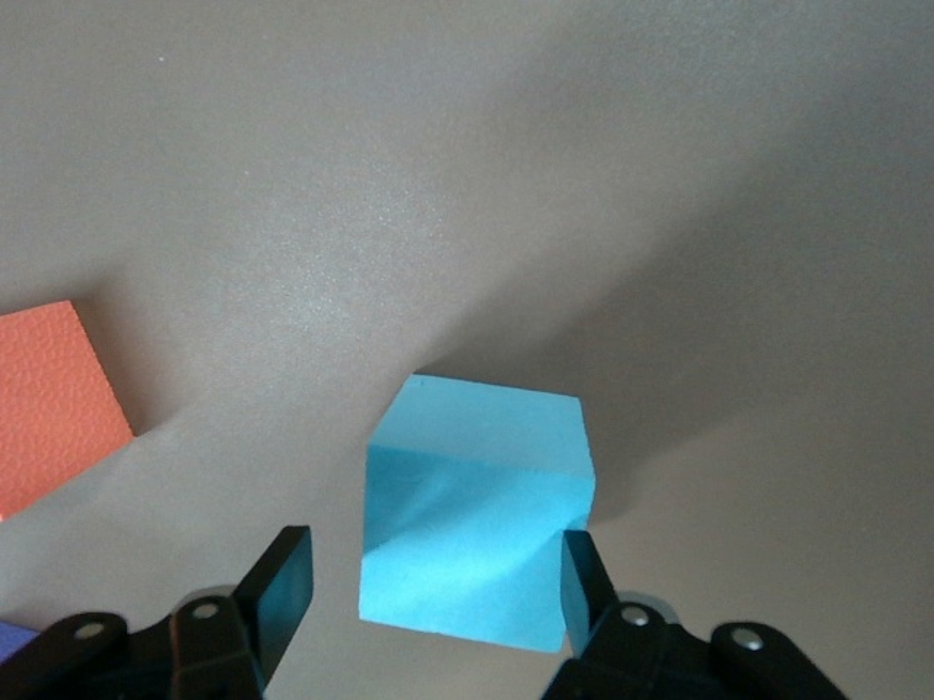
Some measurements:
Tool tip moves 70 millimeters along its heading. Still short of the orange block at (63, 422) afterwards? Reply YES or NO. NO
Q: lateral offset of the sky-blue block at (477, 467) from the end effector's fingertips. Around 0.012 meters to the right.
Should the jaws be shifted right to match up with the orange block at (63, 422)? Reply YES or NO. NO
